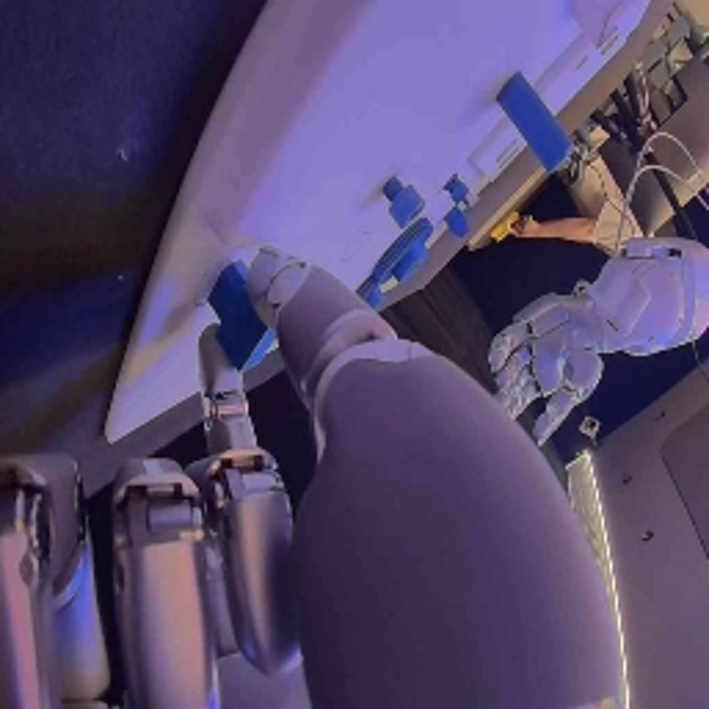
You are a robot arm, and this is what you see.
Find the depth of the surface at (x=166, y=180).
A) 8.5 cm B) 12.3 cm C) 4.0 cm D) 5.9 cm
A
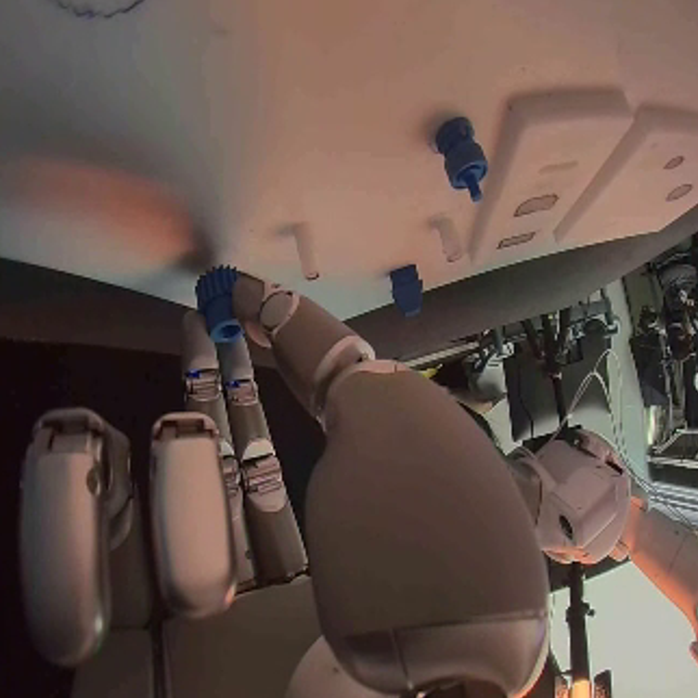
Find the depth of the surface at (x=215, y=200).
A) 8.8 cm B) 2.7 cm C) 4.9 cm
A
